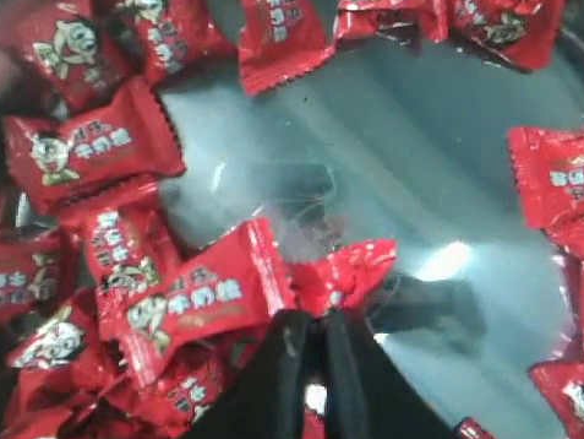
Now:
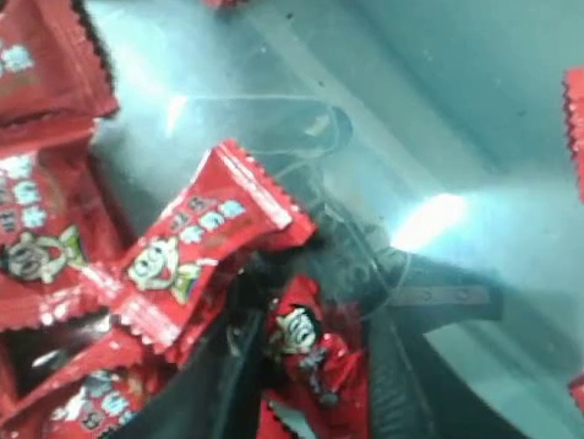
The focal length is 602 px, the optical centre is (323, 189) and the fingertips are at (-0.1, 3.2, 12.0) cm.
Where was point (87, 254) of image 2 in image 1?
[160, 276]
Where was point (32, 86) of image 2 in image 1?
[130, 156]
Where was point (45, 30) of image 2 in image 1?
[138, 116]
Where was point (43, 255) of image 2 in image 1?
[131, 281]
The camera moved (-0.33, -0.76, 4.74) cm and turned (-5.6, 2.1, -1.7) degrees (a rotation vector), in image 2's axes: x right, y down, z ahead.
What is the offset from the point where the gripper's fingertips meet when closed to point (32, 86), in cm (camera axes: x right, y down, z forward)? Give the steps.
Match in image 1: (130, 156)
Lens distortion: small
Corrected for the turn = (130, 156) rotated by (5.6, -2.1, 1.7) degrees = (105, 89)
Shift in x = 105 − 32 = 73 px
Pixels from centre = 105 − 323 = -218 px
Depth = (focal length × move right − pixels from centre × move ahead) ÷ shift = (602 × (-0.33) − (-218) × 4.74) ÷ 73 = (-198.66 − (-1033.32)) ÷ 73 = 834.66 ÷ 73 = 11.4 cm
Right of the camera = (x − centre x) × depth ÷ focal length = (32 − 323) × 11.4 ÷ 602 = -5.5 cm
Down from the camera = (y − centre y) × depth ÷ focal length = (86 − 189) × 11.4 ÷ 602 = -2.0 cm
Offset = (right, down, depth) − fingertips = (-5.5, -2.0, 11.4) − (-0.1, 3.2, 12.0) = (-5.4, -5.2, -0.6) cm
If I closed now, would that point be between the fingertips? no
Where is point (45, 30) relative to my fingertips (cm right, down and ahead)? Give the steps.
Match in image 1: (138, 116)
Lens distortion: small
Corrected for the turn = (138, 116) rotated by (5.6, -2.1, 1.7) degrees = (113, 48)
Shift in x = 113 − 45 = 68 px
Pixels from centre = 113 − 323 = -210 px
Depth = (focal length × move right − pixels from centre × move ahead) ÷ shift = (602 × (-0.33) − (-210) × 4.74) ÷ 68 = (-198.66 − (-995.4)) ÷ 68 = 796.74 ÷ 68 = 11.7 cm
Right of the camera = (x − centre x) × depth ÷ focal length = (45 − 323) × 11.7 ÷ 602 = -5.4 cm
Down from the camera = (y − centre y) × depth ÷ focal length = (30 − 189) × 11.7 ÷ 602 = -3.1 cm
Offset = (right, down, depth) − fingertips = (-5.4, -3.1, 11.7) − (-0.1, 3.2, 12.0) = (-5.3, -6.3, -0.3) cm
If I closed now, would that point be between the fingertips? no
